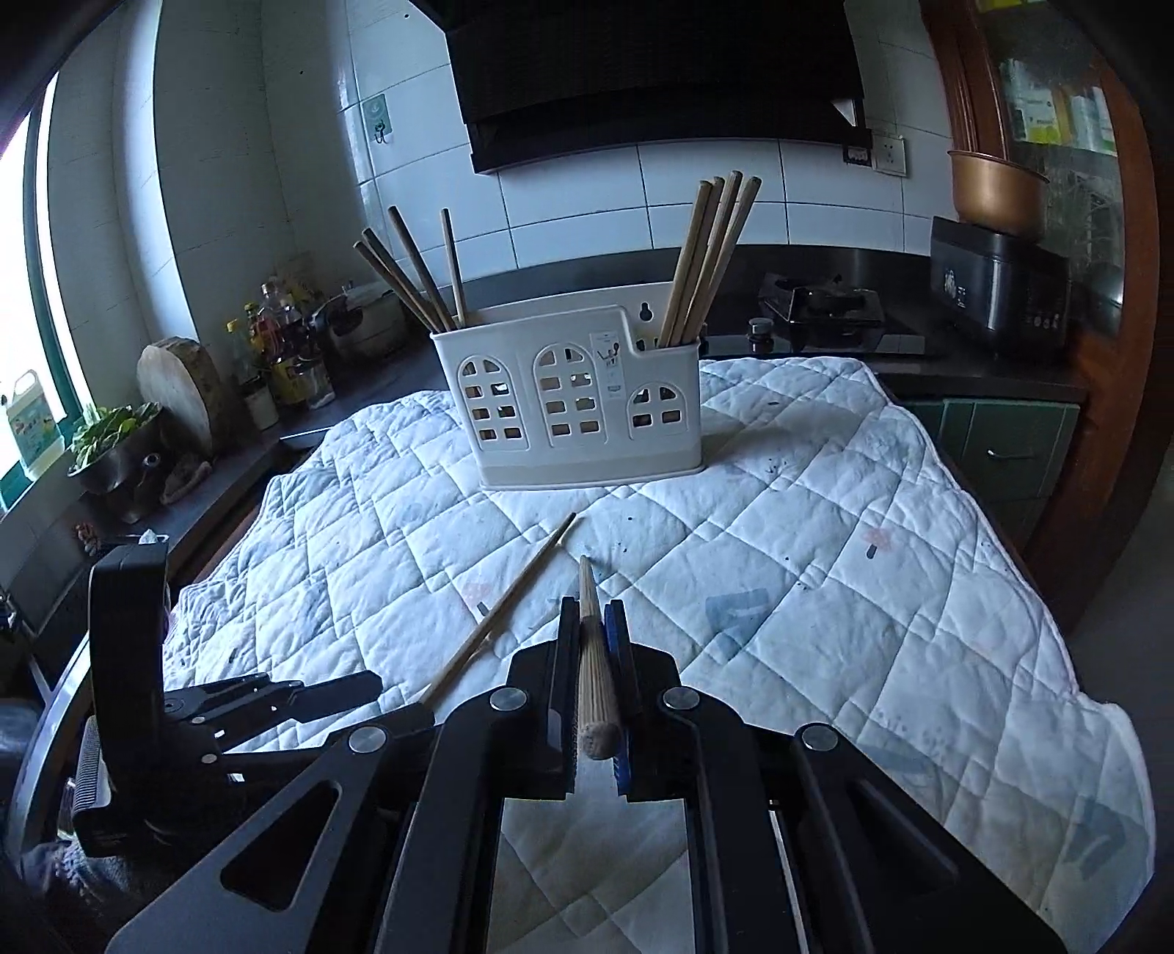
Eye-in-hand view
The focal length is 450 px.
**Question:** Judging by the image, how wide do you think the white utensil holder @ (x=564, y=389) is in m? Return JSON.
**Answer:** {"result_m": 0.188}

